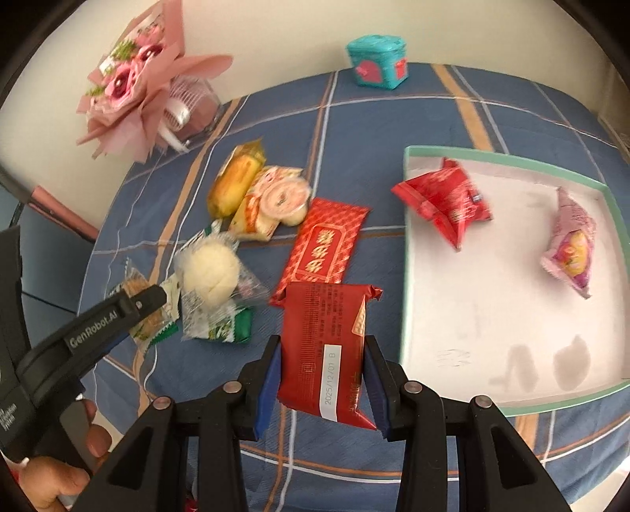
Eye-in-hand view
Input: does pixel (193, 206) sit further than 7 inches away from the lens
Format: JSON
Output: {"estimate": true}
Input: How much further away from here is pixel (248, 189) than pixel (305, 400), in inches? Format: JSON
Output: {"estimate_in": 5.3}
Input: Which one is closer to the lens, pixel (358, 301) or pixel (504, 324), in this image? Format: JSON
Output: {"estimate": "pixel (358, 301)"}
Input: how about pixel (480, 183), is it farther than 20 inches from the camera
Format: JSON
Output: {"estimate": false}
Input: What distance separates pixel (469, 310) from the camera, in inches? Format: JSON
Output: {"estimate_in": 6.5}
